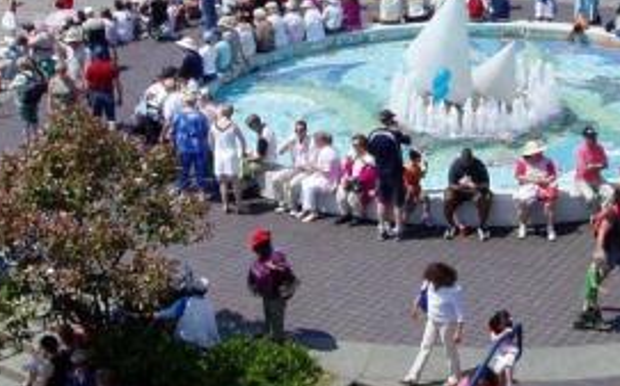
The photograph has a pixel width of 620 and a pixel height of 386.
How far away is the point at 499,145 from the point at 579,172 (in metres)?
3.85

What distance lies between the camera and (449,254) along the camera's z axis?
19.4 metres

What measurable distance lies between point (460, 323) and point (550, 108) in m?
9.91

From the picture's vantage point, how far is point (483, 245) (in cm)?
1966

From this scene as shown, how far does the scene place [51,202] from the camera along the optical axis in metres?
15.7

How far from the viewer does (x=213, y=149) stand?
21.7 meters

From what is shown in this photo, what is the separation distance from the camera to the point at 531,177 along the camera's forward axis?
19.8 meters

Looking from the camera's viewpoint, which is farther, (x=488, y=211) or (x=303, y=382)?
(x=488, y=211)

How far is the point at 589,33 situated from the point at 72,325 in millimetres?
15857

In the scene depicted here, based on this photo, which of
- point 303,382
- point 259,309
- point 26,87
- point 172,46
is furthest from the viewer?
point 172,46

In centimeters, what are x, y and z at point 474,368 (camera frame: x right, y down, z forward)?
(169, 181, 1580)

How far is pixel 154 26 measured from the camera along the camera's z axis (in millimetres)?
30590

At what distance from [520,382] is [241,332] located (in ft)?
11.1

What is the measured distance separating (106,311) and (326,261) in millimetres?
4321

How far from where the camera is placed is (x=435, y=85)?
2454 centimetres

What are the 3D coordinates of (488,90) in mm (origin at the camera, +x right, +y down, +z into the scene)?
(2847, -1642, 24357)

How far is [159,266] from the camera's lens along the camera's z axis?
1552cm

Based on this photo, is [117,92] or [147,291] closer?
[147,291]

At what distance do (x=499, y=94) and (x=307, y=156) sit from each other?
4.56m

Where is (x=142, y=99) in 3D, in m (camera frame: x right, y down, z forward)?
(-2.64, -1.49, 24.25)

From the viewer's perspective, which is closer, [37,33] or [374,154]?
[374,154]

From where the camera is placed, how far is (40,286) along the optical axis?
49.9 feet

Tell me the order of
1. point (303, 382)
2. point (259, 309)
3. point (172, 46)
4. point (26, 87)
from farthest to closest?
1. point (172, 46)
2. point (26, 87)
3. point (259, 309)
4. point (303, 382)
